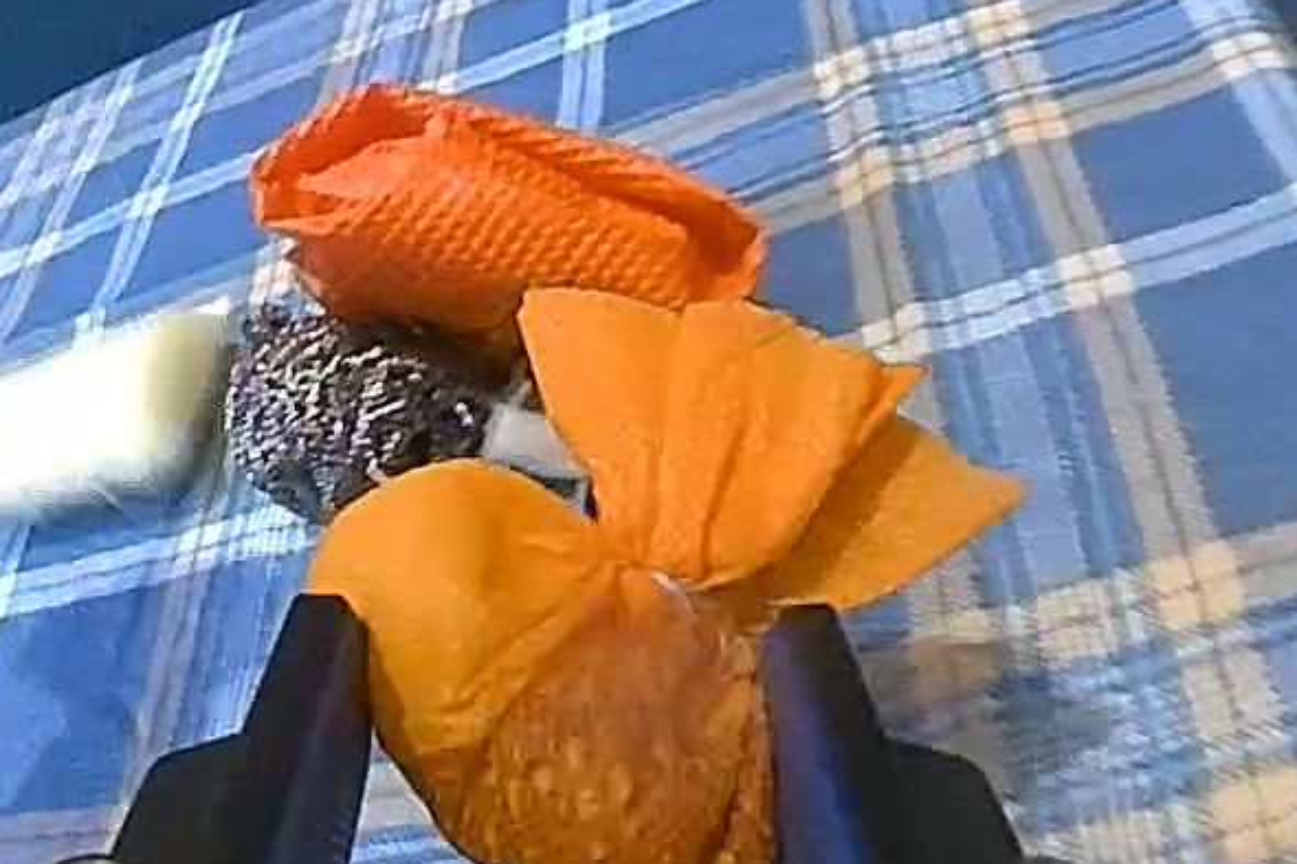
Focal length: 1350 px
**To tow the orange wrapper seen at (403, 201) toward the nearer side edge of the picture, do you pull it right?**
no

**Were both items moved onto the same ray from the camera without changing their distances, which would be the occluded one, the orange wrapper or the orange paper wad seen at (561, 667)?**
the orange wrapper

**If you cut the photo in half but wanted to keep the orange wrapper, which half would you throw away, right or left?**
right

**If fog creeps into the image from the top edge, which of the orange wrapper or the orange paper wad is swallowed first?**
the orange wrapper

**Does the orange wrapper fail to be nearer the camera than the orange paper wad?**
yes

